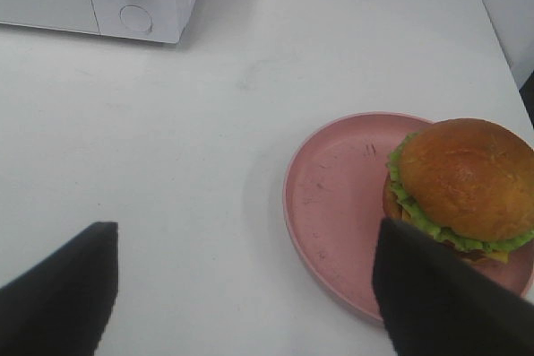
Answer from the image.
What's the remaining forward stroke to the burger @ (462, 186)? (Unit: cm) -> 18.0 cm
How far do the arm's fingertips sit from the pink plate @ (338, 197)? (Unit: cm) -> 30.2 cm
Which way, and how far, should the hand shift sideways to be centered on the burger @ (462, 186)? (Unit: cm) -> 15.6 cm to the right
